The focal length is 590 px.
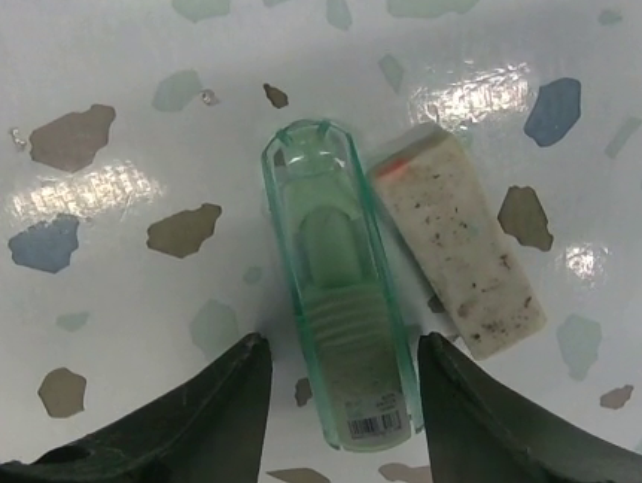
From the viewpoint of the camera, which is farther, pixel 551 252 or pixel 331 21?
pixel 551 252

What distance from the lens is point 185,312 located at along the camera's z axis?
14.7 centimetres

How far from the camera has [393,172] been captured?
0.125m

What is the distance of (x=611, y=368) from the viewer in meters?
0.159

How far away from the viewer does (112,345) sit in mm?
149

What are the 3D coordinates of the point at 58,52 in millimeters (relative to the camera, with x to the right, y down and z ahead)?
(-54, -39, 125)

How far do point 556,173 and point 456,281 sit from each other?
1.40 inches

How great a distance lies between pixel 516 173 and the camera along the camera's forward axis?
138 millimetres

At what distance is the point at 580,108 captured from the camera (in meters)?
0.133

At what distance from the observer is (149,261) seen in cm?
14.2

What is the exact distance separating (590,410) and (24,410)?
0.516ft

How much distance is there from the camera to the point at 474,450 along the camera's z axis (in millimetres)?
84

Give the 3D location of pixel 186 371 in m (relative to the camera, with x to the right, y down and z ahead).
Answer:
(-0.035, 0.034, 0.153)

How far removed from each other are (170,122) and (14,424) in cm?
9.3

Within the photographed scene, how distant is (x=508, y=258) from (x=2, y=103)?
11.6cm

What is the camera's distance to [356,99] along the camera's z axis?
5.13 inches

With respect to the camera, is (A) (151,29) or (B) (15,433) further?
(B) (15,433)

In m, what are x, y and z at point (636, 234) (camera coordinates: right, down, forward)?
(0.080, -0.002, 0.145)

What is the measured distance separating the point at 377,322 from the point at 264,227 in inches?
1.37
